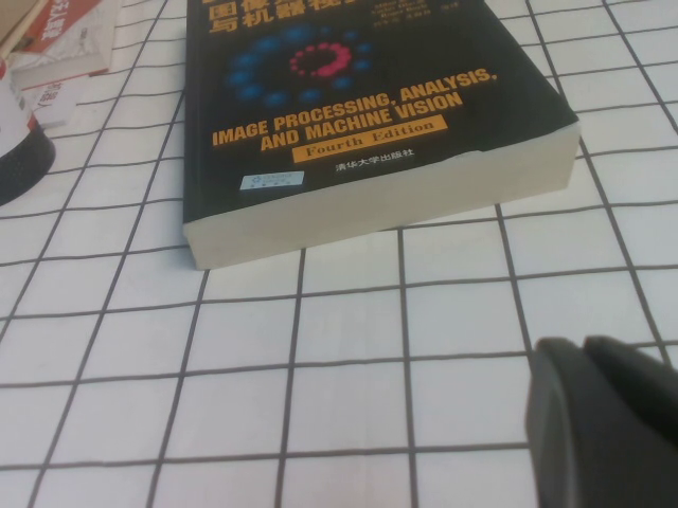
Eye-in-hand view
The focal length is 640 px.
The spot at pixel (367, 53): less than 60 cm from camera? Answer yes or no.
Yes.

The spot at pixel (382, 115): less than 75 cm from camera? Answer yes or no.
Yes.

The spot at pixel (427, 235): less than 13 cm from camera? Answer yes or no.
No.

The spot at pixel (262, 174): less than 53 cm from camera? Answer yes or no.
Yes.

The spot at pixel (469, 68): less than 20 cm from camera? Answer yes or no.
No.

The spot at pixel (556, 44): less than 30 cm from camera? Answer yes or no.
No.

